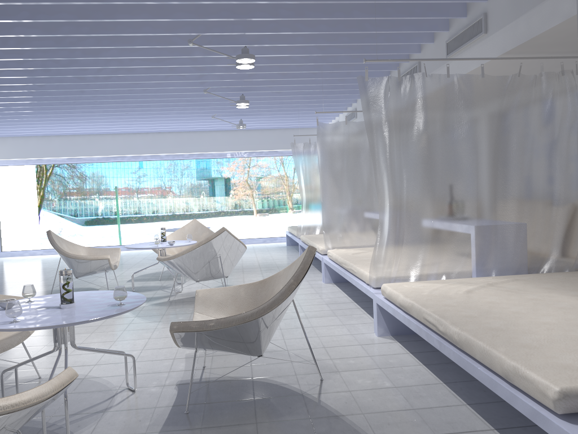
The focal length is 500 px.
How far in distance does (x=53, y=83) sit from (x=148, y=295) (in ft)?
8.92

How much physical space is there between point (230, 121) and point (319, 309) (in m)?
5.86

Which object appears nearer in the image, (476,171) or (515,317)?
(515,317)

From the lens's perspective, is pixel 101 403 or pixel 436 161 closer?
pixel 101 403

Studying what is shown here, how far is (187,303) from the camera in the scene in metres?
5.00

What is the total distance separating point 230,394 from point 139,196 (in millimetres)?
10205

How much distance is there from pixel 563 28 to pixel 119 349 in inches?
142

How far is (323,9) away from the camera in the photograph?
4.05 meters

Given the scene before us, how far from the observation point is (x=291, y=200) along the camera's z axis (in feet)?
41.3

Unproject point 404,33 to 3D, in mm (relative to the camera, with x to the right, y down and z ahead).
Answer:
(1115, -1775, 4835)

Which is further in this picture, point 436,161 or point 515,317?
point 436,161

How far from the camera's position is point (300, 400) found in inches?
99.8

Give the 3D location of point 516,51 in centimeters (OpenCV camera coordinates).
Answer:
(164, -119, 360)

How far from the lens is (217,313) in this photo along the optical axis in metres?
3.03

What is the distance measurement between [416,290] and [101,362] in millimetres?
2103

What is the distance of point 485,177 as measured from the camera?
3.69m

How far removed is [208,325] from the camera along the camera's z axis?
2.32 meters

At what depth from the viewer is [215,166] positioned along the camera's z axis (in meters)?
12.4

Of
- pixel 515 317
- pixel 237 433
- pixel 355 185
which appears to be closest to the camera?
pixel 237 433

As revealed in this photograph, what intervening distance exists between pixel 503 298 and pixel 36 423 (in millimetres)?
2531

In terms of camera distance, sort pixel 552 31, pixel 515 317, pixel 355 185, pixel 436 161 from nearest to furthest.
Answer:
1. pixel 515 317
2. pixel 552 31
3. pixel 436 161
4. pixel 355 185

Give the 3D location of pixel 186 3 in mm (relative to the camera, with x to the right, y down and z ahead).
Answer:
(-805, -1675, 3935)

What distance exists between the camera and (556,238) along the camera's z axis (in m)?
3.78
